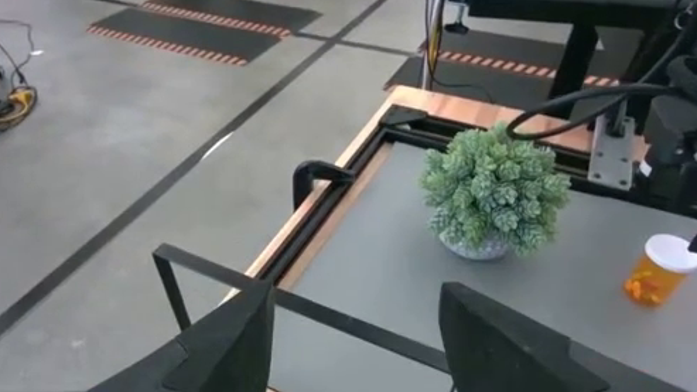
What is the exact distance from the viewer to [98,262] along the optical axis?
1581mm

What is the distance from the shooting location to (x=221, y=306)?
87mm

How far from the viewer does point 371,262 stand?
521mm

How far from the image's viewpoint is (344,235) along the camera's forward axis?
55.4 cm

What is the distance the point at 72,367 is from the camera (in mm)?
1277

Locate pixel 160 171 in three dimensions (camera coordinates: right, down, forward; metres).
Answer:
(-0.831, -0.106, 1.971)

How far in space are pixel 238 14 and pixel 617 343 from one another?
3391mm

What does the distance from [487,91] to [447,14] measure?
1.254 m

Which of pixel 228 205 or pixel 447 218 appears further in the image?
pixel 228 205

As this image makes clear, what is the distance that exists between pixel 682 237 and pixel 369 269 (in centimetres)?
36.9

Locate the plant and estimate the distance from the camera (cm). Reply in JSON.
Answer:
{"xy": [495, 188], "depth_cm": 44.4}

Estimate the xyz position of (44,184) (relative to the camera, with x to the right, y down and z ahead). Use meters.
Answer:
(-1.329, -0.051, 1.904)

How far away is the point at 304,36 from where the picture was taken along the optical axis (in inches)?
120.02

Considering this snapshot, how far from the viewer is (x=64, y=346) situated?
132.9 centimetres

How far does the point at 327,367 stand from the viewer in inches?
16.55

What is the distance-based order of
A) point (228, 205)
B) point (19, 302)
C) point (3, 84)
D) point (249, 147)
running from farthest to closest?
point (3, 84) → point (249, 147) → point (228, 205) → point (19, 302)

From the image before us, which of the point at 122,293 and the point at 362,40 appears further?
the point at 362,40

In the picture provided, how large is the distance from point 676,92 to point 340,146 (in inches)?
70.26
